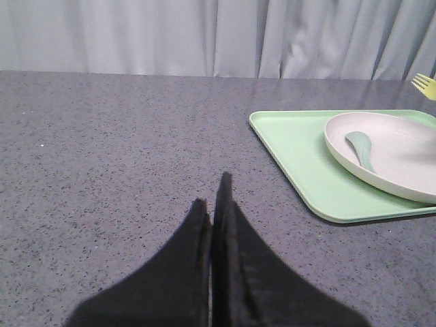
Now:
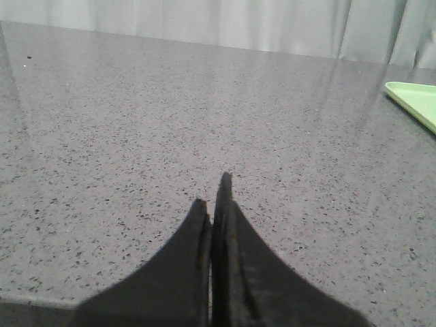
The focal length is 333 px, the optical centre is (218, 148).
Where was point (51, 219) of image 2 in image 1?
out of view
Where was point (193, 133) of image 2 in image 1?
[53, 234]
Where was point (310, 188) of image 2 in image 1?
hidden
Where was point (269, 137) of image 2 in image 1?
[137, 217]
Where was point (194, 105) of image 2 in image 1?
[56, 183]
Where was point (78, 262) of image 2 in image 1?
out of view
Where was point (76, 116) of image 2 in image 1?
out of view
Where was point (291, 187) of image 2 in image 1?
hidden
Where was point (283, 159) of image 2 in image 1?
[149, 248]
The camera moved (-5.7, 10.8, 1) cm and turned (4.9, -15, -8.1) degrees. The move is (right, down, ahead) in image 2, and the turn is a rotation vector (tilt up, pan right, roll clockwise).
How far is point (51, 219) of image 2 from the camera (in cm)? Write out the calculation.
Match in image 1: out of view, so can't triangulate
Estimated depth ≈ 21.0 cm
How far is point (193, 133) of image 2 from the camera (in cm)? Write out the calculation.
Match in image 1: (53, 234)
Lens distortion: small
Corrected for the turn = (53, 234) rotated by (-4.9, 15, 8.1) degrees = (137, 239)
Disparity in y = 239 − 133 = 106 px
Pixels from centre = 239 − 148 = 91 px
Depth = (focal length × move down − pixels from centre × move ahead) ÷ disparity = (333 × 10.8 − 91 × 1) ÷ 106 = (3596.4 − 91) ÷ 106 = 3505.4 ÷ 106 = 33.1 cm
